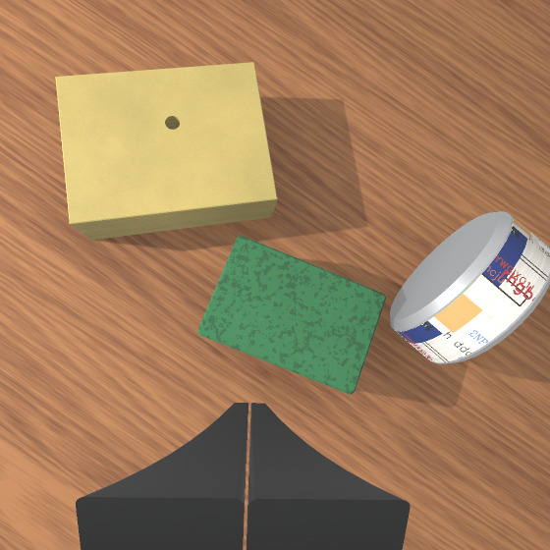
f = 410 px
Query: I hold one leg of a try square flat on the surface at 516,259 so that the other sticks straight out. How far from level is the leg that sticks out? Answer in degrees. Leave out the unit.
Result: 82
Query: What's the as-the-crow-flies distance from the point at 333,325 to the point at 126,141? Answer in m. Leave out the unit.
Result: 0.150
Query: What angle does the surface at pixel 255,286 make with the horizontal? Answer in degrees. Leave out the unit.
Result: 0
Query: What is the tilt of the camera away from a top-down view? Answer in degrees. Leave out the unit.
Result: 11
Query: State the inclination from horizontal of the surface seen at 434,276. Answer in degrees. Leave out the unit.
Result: 90
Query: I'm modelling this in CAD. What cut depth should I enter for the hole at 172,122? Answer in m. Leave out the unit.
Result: 0.013
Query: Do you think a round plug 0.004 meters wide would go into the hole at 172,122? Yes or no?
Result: Yes
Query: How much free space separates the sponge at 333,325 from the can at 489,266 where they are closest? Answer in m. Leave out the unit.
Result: 0.009
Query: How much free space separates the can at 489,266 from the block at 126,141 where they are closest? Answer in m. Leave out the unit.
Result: 0.092
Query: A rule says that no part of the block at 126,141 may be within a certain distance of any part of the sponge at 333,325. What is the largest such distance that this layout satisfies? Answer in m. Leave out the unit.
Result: 0.019
